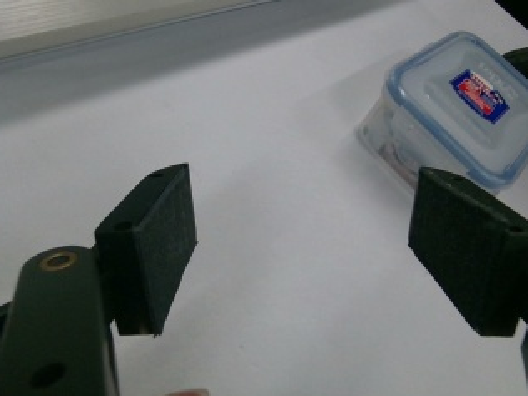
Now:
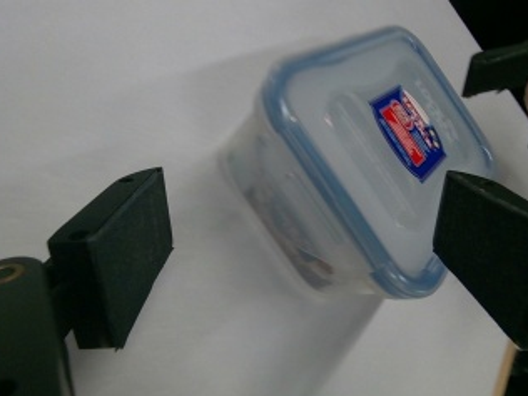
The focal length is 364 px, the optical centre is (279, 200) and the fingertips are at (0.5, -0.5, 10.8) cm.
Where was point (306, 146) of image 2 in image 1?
[419, 109]
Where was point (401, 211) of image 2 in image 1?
[481, 139]
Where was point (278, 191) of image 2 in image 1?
[403, 139]
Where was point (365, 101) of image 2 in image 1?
[446, 81]
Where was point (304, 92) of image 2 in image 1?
[410, 82]
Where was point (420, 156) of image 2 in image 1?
[489, 109]
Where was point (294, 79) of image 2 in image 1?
[404, 75]
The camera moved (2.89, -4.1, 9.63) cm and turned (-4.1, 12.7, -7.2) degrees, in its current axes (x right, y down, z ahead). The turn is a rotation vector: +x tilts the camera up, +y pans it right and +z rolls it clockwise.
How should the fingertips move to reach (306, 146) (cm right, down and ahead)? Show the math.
Match in image 1: (419, 109)
Lens distortion: small
With the camera's turn undone = (419, 109) rotated by (4.1, -12.7, 7.2) degrees = (345, 100)
Parallax in y = 100 - 146 = -46 px
Pixels from centre = 100 - 200 = -100 px
Depth = (focal length * move down - pixels from centre * move ahead) / parallax = (364 * (-4.1) - (-100) * 9.63) / (-46) = (-1492.4 - (-963)) / (-46) = -529.4 / (-46) = 11.5 cm
Right of the camera = (x - centre x) * depth / focal length = (306 - 279) * 11.5 / 364 = 0.9 cm
Down from the camera = (y - centre y) * depth / focal length = (146 - 200) * 11.5 / 364 = -1.7 cm
From the fingertips = (right, down, depth) - fingertips = (0.9, -1.7, 11.5) - (0.5, -0.5, 10.8) = (0.4, -1.2, 0.7) cm
If I closed now, would that point be between the fingertips? maybe
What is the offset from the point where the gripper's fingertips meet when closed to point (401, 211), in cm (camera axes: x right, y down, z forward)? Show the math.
Match in image 1: (481, 139)
Lens distortion: small
With the camera's turn undone = (481, 139) rotated by (4.1, -12.7, 7.2) degrees = (394, 138)
Parallax in y = 138 - 211 = -73 px
Pixels from centre = 138 - 200 = -62 px
Depth = (focal length * move down - pixels from centre * move ahead) / parallax = (364 * (-4.1) - (-62) * 9.63) / (-73) = (-1492.4 - (-597.06)) / (-73) = -895.34 / (-73) = 12.3 cm
Right of the camera = (x - centre x) * depth / focal length = (401 - 279) * 12.3 / 364 = 4.1 cm
Down from the camera = (y - centre y) * depth / focal length = (211 - 200) * 12.3 / 364 = 0.4 cm
From the fingertips = (right, down, depth) - fingertips = (4.1, 0.4, 12.3) - (0.5, -0.5, 10.8) = (3.6, 0.9, 1.5) cm
If I closed now, would that point be between the fingertips? maybe
